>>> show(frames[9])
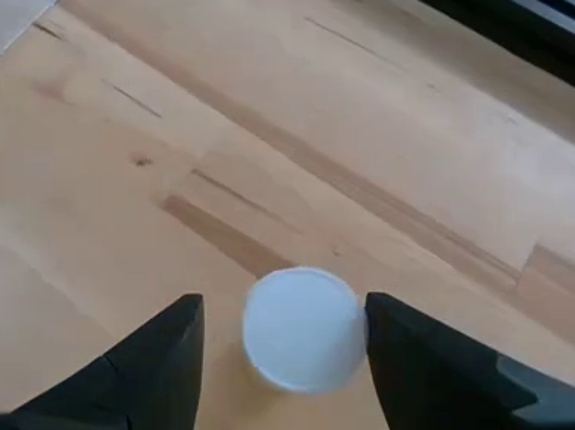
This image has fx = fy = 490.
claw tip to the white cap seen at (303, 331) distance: 1.2 centimeters
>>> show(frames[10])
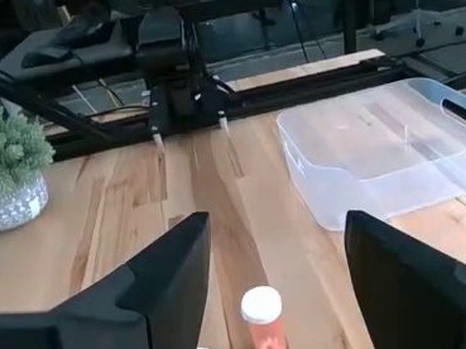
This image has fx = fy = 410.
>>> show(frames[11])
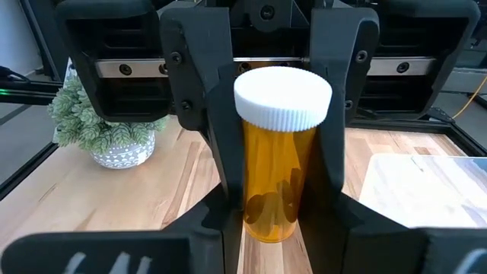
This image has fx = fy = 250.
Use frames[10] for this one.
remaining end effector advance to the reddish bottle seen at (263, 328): 10.0 centimeters
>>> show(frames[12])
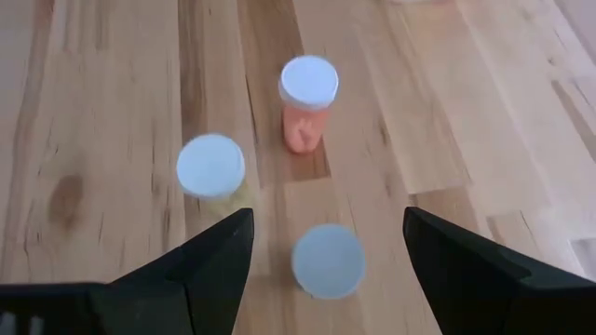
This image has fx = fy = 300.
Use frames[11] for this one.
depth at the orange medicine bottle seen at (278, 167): 7.7 centimeters
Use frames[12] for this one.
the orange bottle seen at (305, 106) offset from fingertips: 1.1 centimeters left / 3.5 centimeters up / 3.6 centimeters forward
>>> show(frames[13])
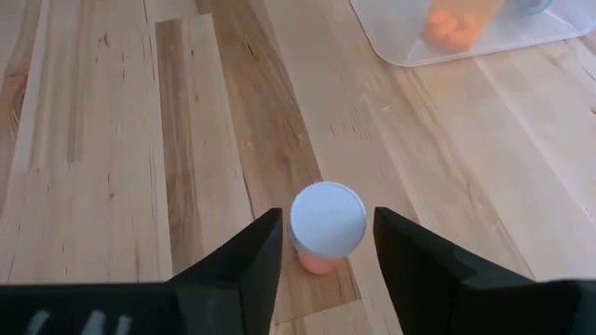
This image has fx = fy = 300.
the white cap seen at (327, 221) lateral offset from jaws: 0.4 centimeters left
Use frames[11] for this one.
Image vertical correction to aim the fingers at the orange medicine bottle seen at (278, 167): Up
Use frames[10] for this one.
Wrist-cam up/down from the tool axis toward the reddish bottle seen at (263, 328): Down
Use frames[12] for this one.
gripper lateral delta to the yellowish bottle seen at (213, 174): 4.6 centimeters left
